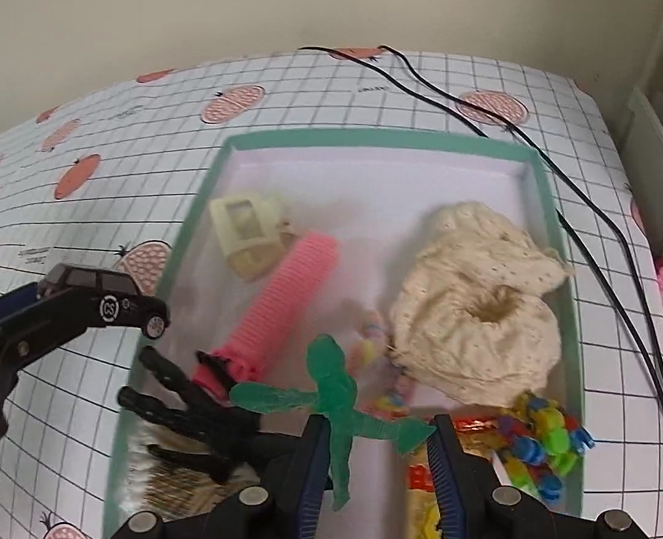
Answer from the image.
Between point (x=246, y=459) and the checked counter at pixel (x=62, y=238), the one that lies farther from the camera is the checked counter at pixel (x=62, y=238).
Looking at point (x=223, y=214) and point (x=427, y=324), what sits nearer the lens is point (x=427, y=324).
Looking through the camera, point (x=122, y=312) is about 154 millimetres away.
Between point (x=614, y=223) and point (x=593, y=316), the one that comes first in depth is point (x=593, y=316).
From the viewpoint of this photo, point (x=502, y=191) is 250 millimetres away.
